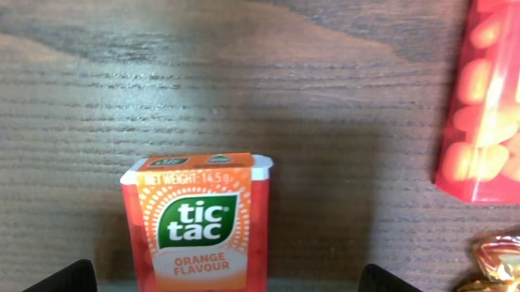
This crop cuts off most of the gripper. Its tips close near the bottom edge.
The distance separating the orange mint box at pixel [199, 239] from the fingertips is 25 millimetres.
